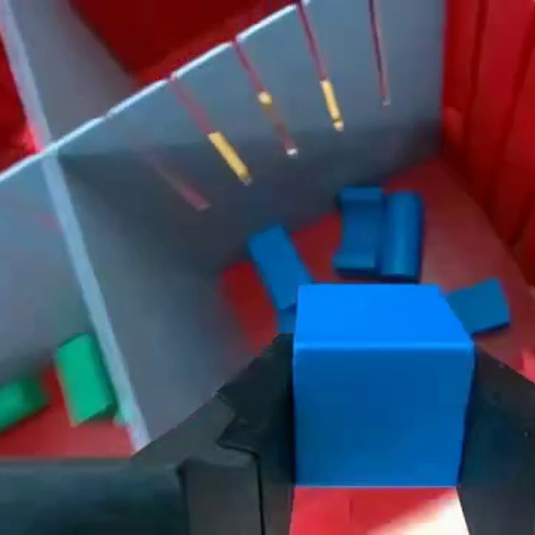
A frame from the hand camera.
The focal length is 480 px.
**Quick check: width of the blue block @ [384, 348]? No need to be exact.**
3 cm

